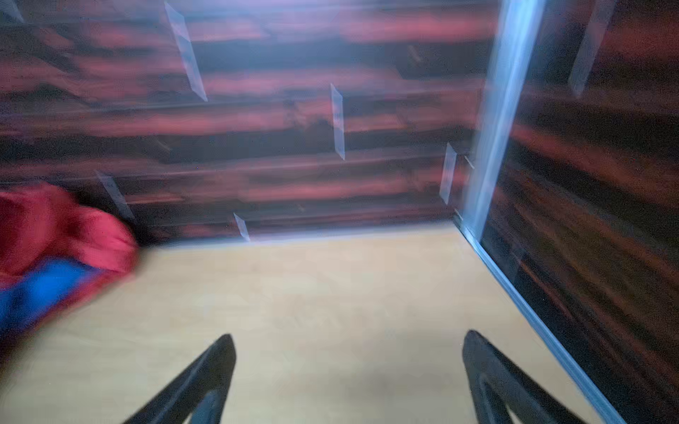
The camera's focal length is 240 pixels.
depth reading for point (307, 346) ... 0.316 meters
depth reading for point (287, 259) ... 0.466 meters
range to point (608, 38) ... 0.252 meters
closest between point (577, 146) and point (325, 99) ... point (577, 146)
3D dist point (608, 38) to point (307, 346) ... 0.479 meters
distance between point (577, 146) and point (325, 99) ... 0.341 meters
